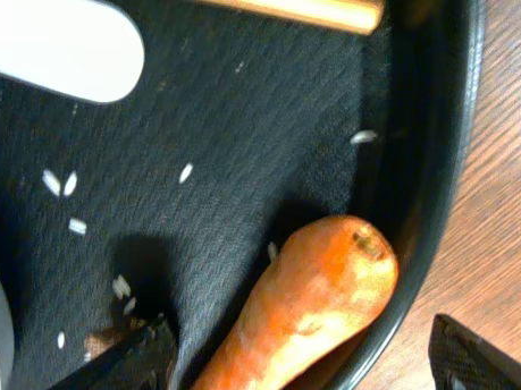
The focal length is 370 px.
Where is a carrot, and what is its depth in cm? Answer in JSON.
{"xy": [324, 287], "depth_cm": 9.0}
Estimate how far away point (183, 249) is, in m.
0.125
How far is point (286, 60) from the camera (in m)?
0.098
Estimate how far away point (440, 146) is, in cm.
9.5
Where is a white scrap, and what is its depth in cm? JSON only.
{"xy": [49, 179], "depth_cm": 11.4}
